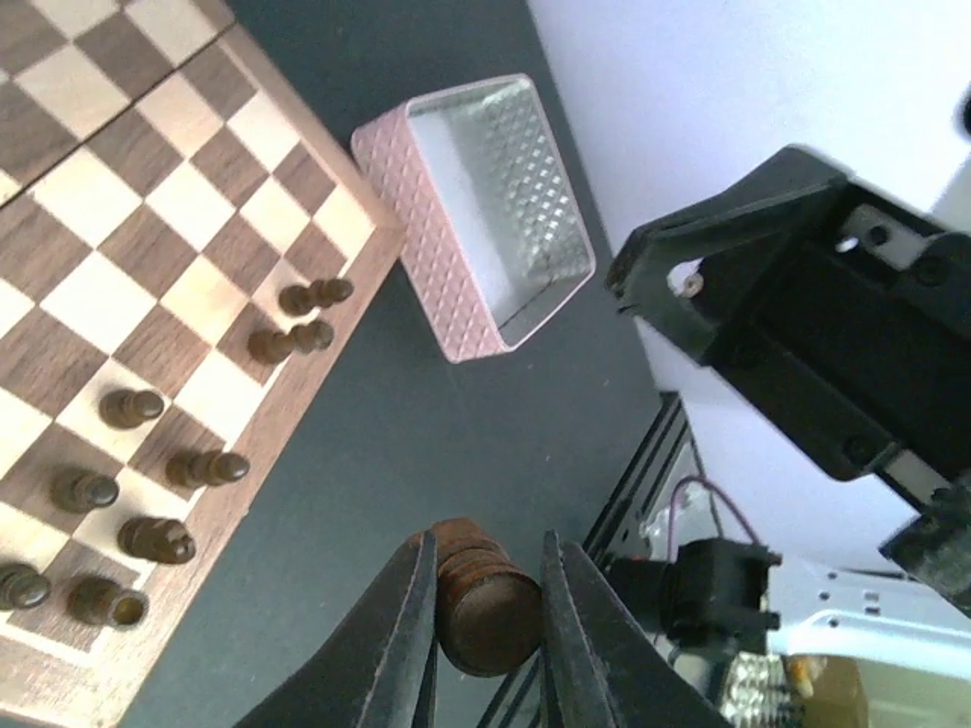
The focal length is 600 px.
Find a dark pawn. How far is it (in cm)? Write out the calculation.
Position in the image: (157, 539)
Opposite edges: (155, 561), (159, 519)
Apparent size = sqrt((159 - 155)**2 + (561 - 519)**2) = 42 px
Real size ~ 1.5 cm
Depth = focal length * real size / apparent size = 600 * 1.5 / 42 = 21.4 cm
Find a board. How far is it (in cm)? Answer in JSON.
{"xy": [176, 188], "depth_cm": 26.0}
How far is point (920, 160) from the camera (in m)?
0.542
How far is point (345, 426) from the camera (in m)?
0.345
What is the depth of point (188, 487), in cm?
23.9
